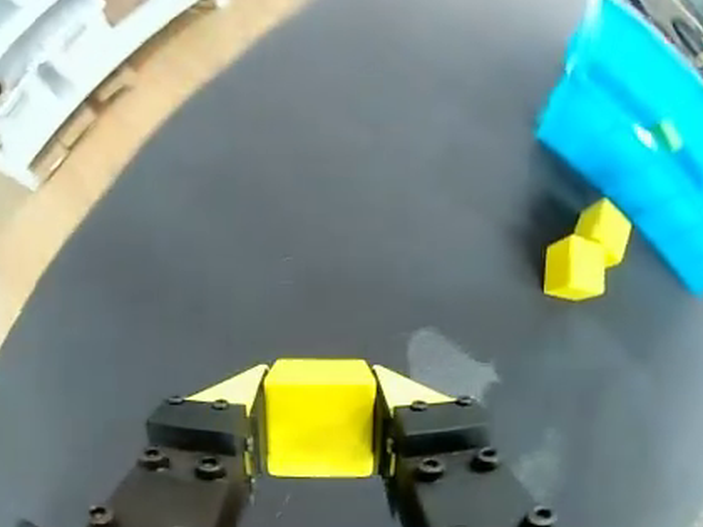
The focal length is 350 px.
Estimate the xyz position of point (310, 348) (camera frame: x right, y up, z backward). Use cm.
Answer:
(-2.2, -4.8, -19.1)

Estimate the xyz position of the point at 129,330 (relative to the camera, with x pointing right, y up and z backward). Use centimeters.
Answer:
(-13.7, -4.5, -18.7)

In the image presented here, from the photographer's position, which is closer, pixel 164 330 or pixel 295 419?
pixel 295 419

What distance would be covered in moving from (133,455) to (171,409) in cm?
16.1

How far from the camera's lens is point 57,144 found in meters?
0.935

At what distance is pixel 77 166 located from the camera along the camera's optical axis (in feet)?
3.217

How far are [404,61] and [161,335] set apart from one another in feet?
0.839

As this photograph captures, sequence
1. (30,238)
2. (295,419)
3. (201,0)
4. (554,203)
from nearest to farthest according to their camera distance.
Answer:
(295,419) → (554,203) → (30,238) → (201,0)

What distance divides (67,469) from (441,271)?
29.8cm

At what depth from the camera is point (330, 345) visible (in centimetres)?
19.3

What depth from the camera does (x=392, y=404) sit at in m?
0.086

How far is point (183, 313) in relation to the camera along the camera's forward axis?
0.627 feet

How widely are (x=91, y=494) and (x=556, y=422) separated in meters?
0.323

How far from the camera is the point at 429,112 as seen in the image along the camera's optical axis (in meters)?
0.224

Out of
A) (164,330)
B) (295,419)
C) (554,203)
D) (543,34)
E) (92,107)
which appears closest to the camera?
(295,419)

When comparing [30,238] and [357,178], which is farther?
[30,238]

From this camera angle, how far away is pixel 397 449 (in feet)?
0.238

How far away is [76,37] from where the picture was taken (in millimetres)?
705

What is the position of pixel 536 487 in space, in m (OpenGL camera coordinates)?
(0.127, -0.152, -0.177)

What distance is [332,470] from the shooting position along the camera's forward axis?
9.6cm

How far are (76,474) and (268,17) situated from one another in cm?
152.7

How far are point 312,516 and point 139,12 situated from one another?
157.5 centimetres

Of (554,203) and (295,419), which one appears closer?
(295,419)
